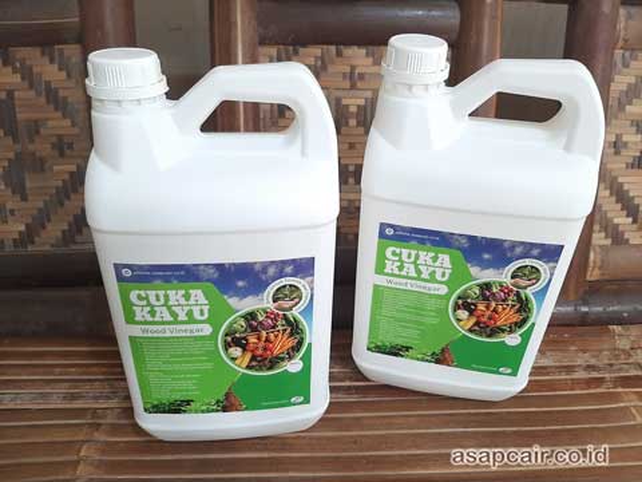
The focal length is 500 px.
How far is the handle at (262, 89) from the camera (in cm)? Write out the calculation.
Endpoints: (172, 107), (334, 123)
Physical size ≈ 11.8 cm
Apparent size = √((334 - 172)² + (123 - 107)²) = 163 px
Distance = focal length · physical size / apparent size = 500 · 11.8 / 163 = 36.2 cm
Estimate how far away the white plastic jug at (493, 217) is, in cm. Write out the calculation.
Endpoints: (500, 58), (443, 394)
Physical size ≈ 31.1 cm
Apparent size = √((500 - 443)² + (394 - 58)²) = 341 px
Distance = focal length · physical size / apparent size = 500 · 31.1 / 341 = 45.6 cm
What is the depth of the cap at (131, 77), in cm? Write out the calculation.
Endpoints: (85, 80), (166, 80)
Physical size ≈ 5.6 cm
Apparent size = 166 - 85 = 81 px
Distance = focal length · physical size / apparent size = 500 · 5.6 / 81 = 34.6 cm
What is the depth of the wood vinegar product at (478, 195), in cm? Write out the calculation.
Endpoints: (501, 59), (443, 395)
Physical size ≈ 31.1 cm
Apparent size = √((501 - 443)² + (395 - 59)²) = 341 px
Distance = focal length · physical size / apparent size = 500 · 31.1 / 341 = 45.6 cm
